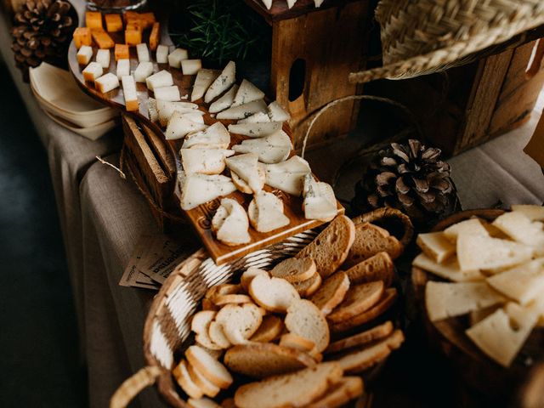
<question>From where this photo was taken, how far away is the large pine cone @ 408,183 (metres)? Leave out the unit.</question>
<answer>0.956</answer>
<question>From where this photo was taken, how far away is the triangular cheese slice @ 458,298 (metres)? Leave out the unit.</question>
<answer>0.770</answer>
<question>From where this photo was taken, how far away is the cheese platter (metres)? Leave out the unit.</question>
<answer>0.978</answer>
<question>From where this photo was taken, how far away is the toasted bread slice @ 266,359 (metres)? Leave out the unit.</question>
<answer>0.815</answer>
